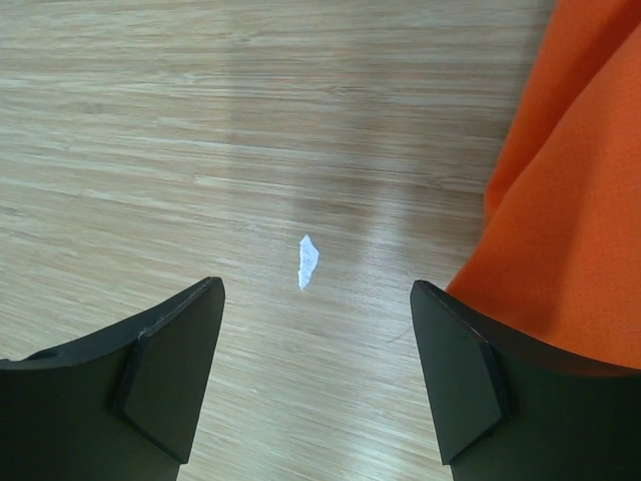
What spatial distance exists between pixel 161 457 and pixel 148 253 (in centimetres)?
16.4

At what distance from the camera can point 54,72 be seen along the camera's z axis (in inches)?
8.90

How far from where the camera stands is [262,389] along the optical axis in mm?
235

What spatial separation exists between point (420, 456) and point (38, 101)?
0.302 meters

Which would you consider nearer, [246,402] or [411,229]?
[411,229]

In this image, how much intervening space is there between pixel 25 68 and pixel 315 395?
0.849 feet

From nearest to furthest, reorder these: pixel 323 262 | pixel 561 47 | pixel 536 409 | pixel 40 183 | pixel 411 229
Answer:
pixel 536 409
pixel 561 47
pixel 411 229
pixel 323 262
pixel 40 183

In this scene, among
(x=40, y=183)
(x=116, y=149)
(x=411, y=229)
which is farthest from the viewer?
(x=40, y=183)

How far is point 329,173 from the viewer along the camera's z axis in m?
0.183

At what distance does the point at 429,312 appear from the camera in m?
0.125

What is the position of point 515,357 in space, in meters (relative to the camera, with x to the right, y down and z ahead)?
(0.037, 0.022, 0.074)

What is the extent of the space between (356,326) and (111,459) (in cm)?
13.7

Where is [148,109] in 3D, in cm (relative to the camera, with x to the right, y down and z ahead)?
(-9.3, -7.0, 20.9)

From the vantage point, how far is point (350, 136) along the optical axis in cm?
17.4

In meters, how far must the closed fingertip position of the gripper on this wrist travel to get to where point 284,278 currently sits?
0.060

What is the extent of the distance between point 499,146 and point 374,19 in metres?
0.072

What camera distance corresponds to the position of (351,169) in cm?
17.8

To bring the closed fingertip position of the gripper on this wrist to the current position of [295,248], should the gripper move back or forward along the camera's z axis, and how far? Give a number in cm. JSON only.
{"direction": "forward", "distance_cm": 5.1}

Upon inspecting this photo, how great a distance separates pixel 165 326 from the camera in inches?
3.76

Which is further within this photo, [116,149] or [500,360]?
[116,149]

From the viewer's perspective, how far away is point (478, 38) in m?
0.147

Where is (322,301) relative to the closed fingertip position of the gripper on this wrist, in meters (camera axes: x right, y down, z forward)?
(0.003, 0.014, 0.054)

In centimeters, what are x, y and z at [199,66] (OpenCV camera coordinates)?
(-6.0, -8.5, 19.1)

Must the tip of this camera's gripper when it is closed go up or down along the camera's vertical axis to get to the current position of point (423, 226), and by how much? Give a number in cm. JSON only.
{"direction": "up", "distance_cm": 2.4}

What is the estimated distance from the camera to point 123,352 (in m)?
0.077

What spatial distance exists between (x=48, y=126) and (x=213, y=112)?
0.123m

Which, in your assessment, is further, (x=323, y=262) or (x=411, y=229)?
(x=323, y=262)
